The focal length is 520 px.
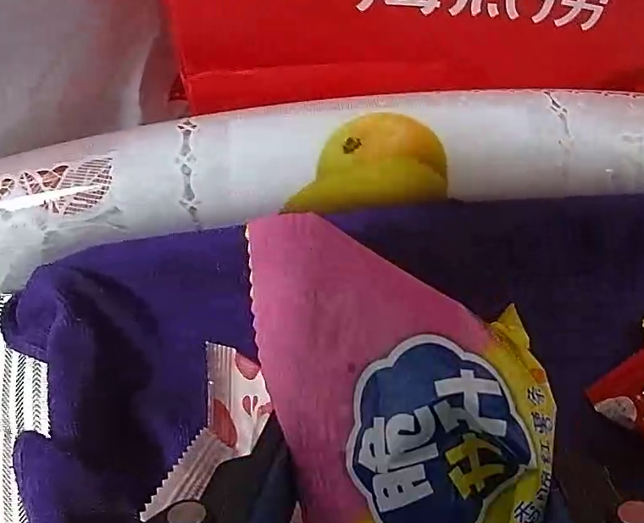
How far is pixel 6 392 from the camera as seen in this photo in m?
0.18

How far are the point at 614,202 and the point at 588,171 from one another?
0.081 feet

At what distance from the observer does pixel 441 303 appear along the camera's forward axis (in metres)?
0.09

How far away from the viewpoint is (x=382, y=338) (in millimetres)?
91

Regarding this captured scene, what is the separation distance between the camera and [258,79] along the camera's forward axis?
0.19 m

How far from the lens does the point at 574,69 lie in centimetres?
19.0

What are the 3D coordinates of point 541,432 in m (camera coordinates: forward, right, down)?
(0.085, 0.039, 0.031)

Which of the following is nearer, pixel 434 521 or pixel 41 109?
pixel 434 521

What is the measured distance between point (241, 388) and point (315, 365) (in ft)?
0.21

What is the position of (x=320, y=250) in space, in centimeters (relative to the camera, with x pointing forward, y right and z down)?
(10.5, 0.0, -0.2)

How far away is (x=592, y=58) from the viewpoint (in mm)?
185

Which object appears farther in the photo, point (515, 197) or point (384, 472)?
point (515, 197)

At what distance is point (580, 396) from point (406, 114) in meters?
0.12

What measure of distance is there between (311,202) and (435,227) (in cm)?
4.4

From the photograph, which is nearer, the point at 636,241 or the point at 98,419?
the point at 98,419

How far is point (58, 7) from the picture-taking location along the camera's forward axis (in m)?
0.15

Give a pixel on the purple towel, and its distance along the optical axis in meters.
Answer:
(590, 270), 0.190 meters

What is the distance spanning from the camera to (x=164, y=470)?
159 mm
